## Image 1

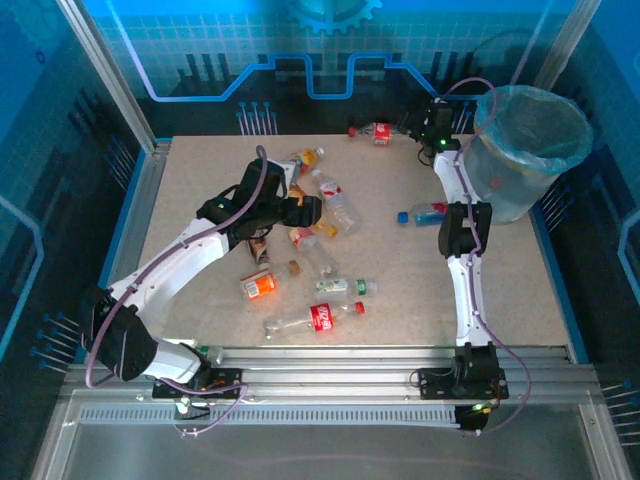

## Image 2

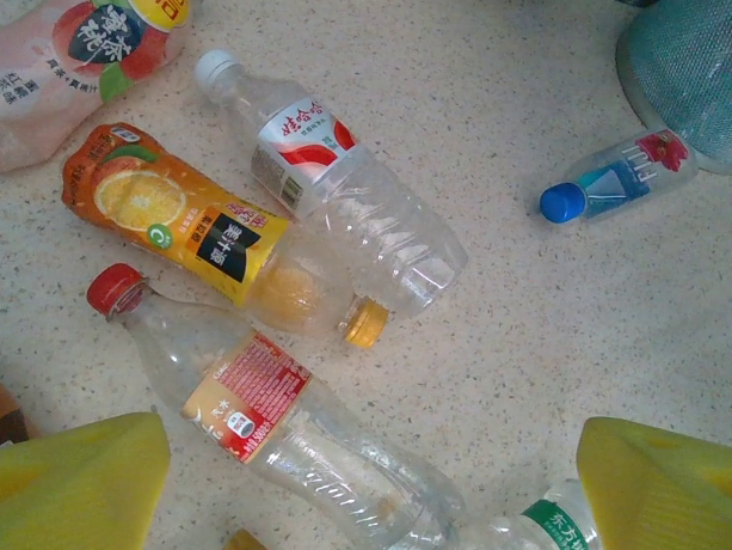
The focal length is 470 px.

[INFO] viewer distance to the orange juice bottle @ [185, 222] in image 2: 26.1 centimeters
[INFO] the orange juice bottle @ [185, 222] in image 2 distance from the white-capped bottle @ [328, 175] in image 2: 9.1 centimeters
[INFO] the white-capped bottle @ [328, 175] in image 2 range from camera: 29.2 centimeters
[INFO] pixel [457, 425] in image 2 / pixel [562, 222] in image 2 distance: 20.6 centimeters
